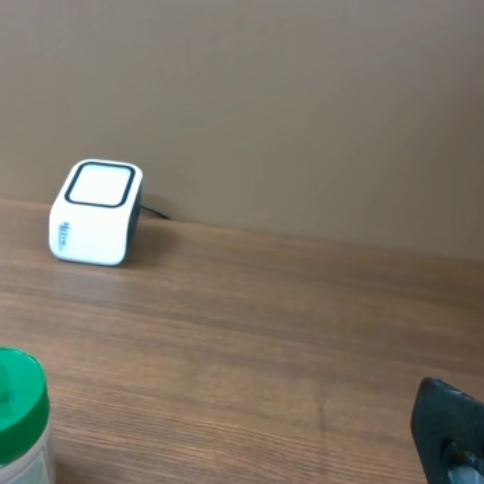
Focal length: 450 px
Q: Sliding the camera sideways to get the jar at 13,457 out of the shot quickest, which way should it move, left or right?
A: left B: right
A: B
Q: In a selfie-style mirrored version of this photo, is the jar at 13,457 on the left side?
A: yes B: no
A: B
